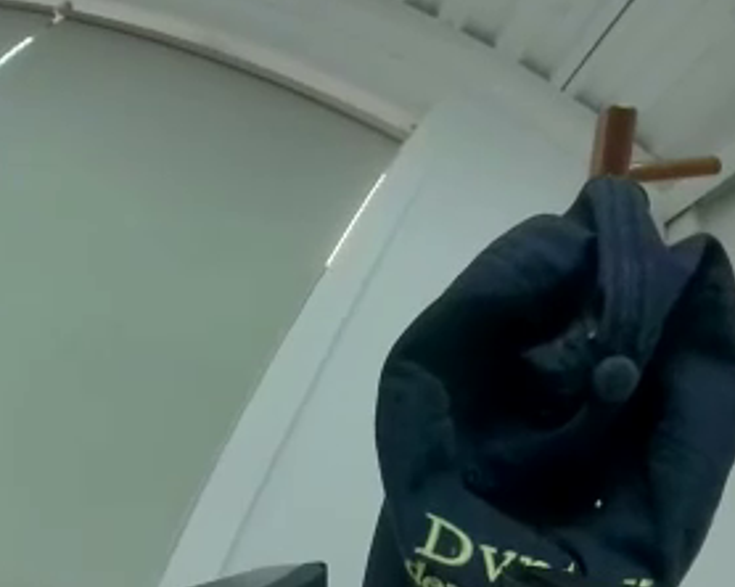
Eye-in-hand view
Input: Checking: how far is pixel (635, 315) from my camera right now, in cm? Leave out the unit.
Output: 10.0
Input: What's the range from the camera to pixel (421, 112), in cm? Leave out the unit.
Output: 130.3
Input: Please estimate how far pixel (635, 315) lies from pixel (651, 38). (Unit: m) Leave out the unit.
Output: 1.449
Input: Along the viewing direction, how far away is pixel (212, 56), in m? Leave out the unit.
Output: 1.337
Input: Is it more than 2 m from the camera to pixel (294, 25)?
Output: no
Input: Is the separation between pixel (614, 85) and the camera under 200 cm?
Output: yes
